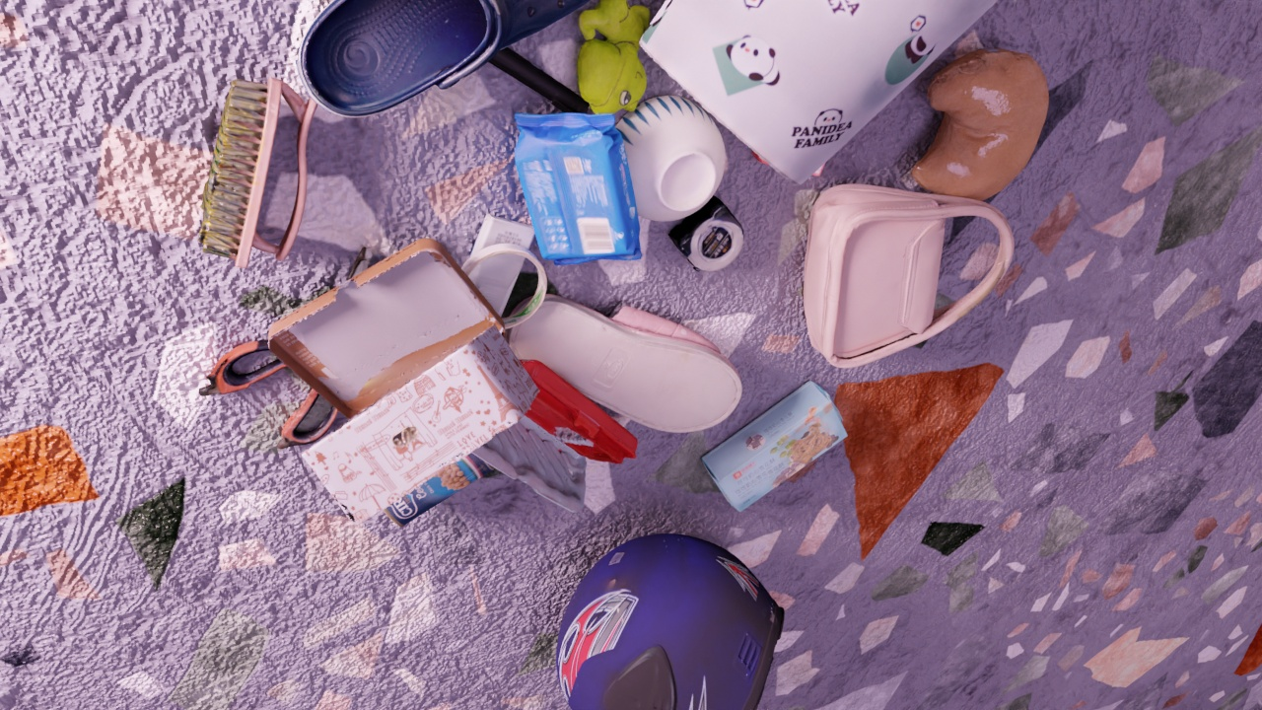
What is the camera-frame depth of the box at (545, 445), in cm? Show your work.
Edges: (521, 367), (636, 441)
True span across the view ≈ 14.1 cm
Span in the image = √((636 − 521)² + (441 − 367)²) = 137 px
Focal length ≈ 900 px
Distance = focal length × true span ÷ span in the image = 900 × 14.1 ÷ 137 = 92.6 cm
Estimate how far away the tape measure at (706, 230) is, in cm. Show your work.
Edges: (688, 216), (729, 264)
True span across the view ≈ 6.5 cm
Span in the image = √((729 − 688)² + (264 − 216)²) = 63 px
Distance = focal length × true span ÷ span in the image = 900 × 6.5 ÷ 63 = 92.9 cm
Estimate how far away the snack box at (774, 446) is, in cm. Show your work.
Edges: (716, 486), (833, 403)
True span across the view ≈ 18.0 cm
Span in the image = √((833 − 716)² + (486 − 403)²) = 143 px
Distance = focal length × true span ÷ span in the image = 900 × 18.0 ÷ 143 = 113.3 cm
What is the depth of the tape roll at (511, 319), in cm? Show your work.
Edges: (487, 246), (534, 314)
True span across the view ≈ 7.7 cm
Span in the image = √((534 − 487)² + (314 − 246)²) = 83 px
Distance = focal length × true span ÷ span in the image = 900 × 7.7 ÷ 83 = 83.5 cm
